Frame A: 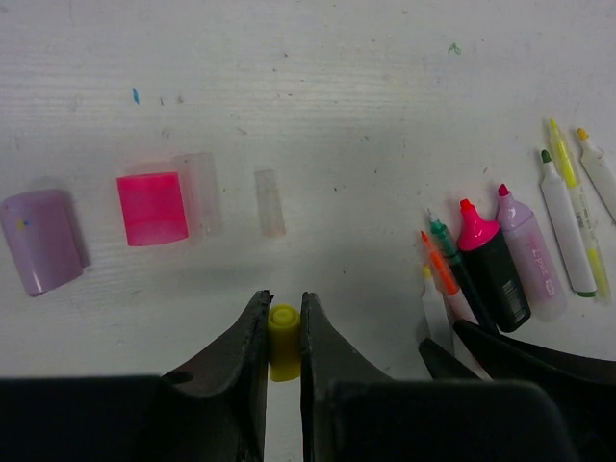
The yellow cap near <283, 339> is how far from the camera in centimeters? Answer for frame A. 12.7 cm.
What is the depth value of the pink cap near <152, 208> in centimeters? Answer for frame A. 16.5 cm.
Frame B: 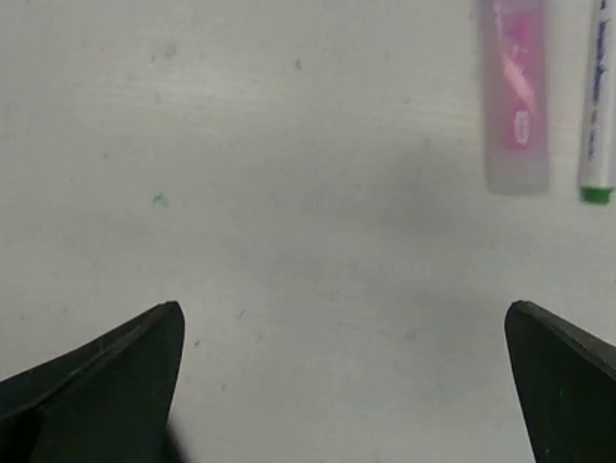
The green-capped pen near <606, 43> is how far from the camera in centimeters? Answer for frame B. 22.3 cm.
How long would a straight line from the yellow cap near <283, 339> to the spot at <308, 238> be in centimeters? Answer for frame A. 8.0 cm.
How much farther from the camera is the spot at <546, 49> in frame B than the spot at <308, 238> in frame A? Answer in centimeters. 3.2 cm.
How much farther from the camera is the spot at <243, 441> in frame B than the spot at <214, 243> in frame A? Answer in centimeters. 9.4 cm.
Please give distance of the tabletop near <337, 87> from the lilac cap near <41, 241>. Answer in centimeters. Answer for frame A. 14.8 cm.
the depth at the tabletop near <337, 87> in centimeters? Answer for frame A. 18.4 cm.
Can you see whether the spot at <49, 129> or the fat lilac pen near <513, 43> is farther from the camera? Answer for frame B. The spot at <49, 129>.
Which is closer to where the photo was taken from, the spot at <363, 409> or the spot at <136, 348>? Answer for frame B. The spot at <136, 348>.
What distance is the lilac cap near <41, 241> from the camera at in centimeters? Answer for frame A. 15.1 cm.
